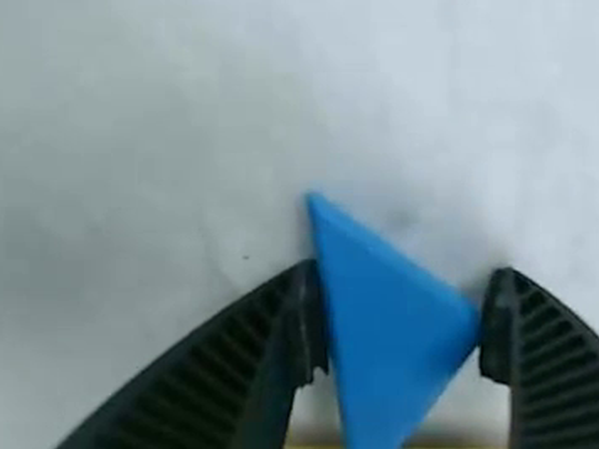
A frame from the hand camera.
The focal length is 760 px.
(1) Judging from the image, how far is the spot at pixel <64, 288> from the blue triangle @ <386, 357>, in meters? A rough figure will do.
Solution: 0.05 m
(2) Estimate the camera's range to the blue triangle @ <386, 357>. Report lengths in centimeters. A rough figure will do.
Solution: 12 cm
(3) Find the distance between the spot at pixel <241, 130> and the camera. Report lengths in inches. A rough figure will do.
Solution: 5 in
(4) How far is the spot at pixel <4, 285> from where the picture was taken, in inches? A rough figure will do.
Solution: 5 in
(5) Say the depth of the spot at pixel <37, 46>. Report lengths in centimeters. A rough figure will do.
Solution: 12 cm
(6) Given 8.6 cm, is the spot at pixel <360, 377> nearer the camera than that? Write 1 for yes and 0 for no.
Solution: 0
